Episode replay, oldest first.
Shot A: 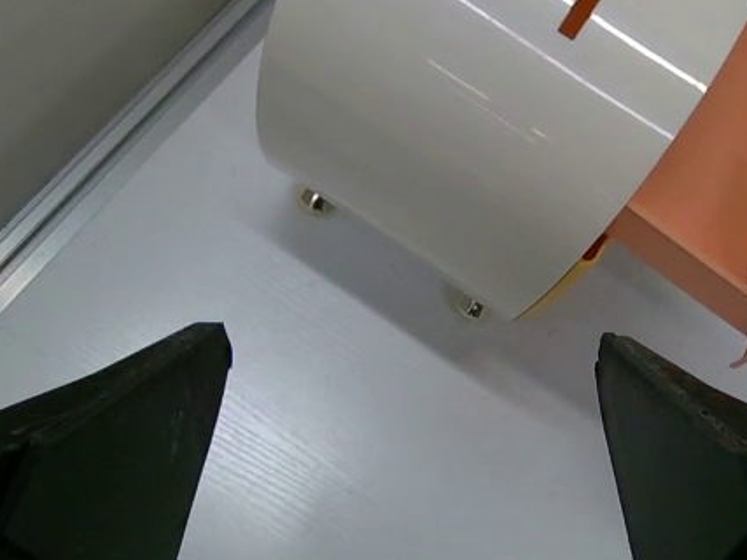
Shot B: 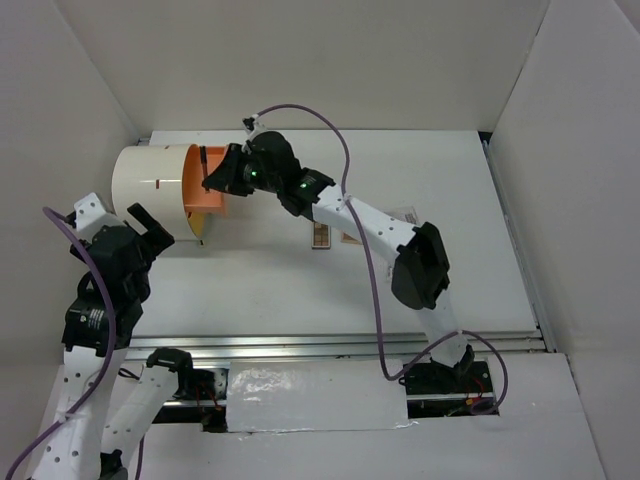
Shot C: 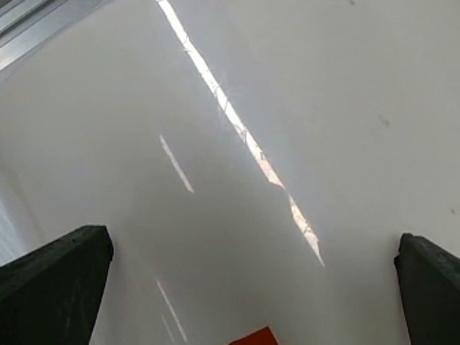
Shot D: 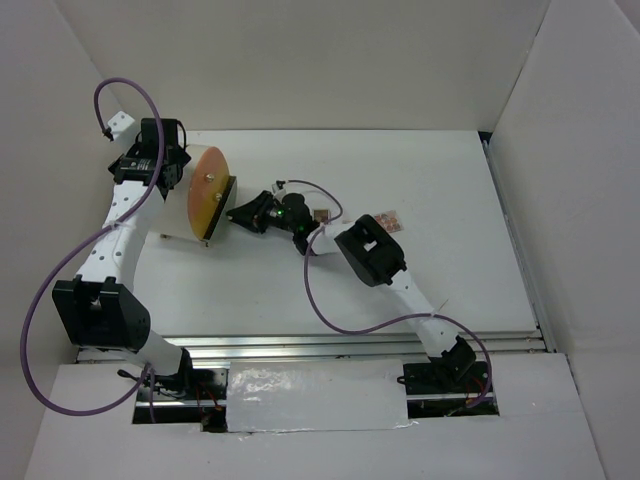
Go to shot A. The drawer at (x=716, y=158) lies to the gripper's right.
